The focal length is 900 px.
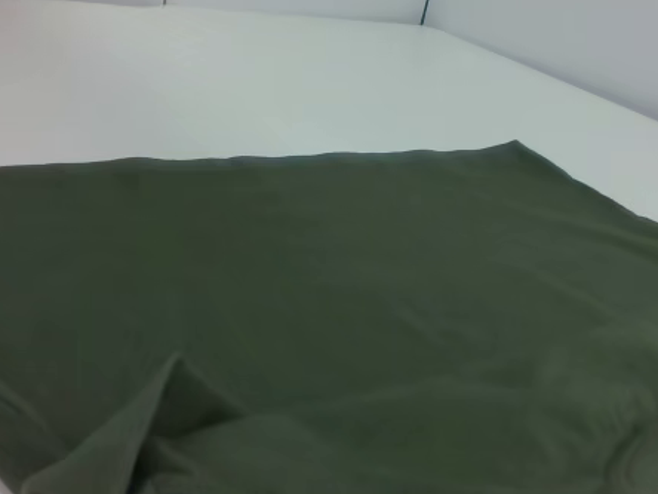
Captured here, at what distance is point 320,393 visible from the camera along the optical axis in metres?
0.36

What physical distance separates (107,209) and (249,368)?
0.15 metres

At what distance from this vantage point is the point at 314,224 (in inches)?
20.29

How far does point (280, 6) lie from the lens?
1.06m

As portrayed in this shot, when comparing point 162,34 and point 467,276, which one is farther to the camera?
point 162,34

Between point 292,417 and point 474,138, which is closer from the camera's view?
point 292,417

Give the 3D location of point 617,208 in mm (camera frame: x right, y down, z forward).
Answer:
(202, -27, 650)

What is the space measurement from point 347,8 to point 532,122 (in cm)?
36.6

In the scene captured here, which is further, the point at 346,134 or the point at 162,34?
the point at 162,34

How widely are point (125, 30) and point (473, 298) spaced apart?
0.51 m

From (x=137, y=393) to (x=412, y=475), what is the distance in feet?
0.34

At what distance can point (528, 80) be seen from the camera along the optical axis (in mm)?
1031

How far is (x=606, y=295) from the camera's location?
0.51 m

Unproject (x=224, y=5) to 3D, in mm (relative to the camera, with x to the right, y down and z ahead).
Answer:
(-117, -269, 1016)

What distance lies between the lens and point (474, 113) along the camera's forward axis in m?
0.84

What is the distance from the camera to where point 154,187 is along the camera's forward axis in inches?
20.31

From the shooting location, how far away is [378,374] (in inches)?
14.94
